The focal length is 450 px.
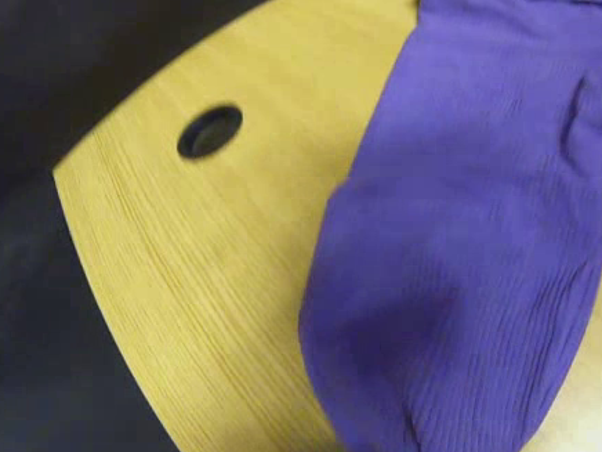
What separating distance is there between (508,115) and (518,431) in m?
0.19

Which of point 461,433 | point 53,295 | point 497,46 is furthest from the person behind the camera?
point 53,295

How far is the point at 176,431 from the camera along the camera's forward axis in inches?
8.91

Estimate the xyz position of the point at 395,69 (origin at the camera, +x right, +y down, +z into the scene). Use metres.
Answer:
(0.052, -0.117, 0.267)

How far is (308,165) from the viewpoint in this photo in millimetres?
265

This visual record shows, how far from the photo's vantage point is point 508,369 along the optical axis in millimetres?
157

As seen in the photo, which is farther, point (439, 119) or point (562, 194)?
point (439, 119)

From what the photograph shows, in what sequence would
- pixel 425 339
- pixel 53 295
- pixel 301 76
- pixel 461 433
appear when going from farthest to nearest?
pixel 53 295 > pixel 301 76 > pixel 425 339 > pixel 461 433

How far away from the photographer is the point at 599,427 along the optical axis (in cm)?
13.9

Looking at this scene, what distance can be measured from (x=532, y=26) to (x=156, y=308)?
0.32 m

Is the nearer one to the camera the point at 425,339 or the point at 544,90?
the point at 425,339

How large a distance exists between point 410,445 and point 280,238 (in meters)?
0.14

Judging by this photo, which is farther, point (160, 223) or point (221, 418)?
point (160, 223)

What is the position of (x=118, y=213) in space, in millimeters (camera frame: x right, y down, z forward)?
(-141, -18, 321)

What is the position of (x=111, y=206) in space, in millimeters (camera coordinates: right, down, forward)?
(-150, -25, 328)

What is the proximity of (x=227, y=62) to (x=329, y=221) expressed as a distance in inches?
8.54

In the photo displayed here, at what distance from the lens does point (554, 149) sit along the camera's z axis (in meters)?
0.21

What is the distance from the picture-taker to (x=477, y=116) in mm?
232

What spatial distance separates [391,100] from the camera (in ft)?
0.84

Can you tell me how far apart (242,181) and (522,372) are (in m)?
0.20

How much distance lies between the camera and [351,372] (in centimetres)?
17.9

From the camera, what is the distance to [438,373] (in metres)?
0.16

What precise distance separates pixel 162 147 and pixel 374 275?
0.22m
